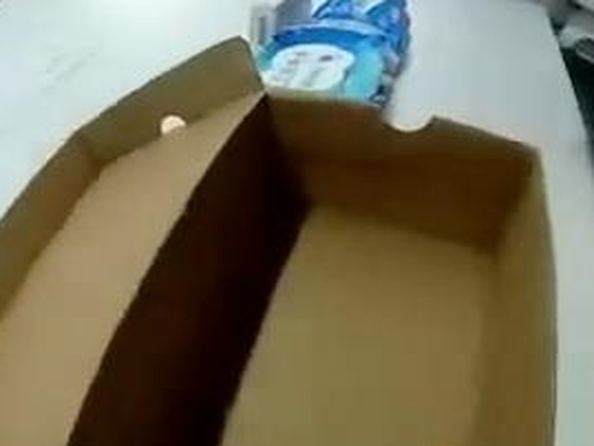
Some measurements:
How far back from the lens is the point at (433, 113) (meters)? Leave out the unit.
0.404
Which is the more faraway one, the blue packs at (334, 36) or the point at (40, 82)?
point at (40, 82)
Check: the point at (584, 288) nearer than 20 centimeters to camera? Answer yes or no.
no
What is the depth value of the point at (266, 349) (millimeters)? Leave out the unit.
239
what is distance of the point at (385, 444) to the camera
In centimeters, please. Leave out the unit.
20.2
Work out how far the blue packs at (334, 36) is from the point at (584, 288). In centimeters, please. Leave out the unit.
30.1
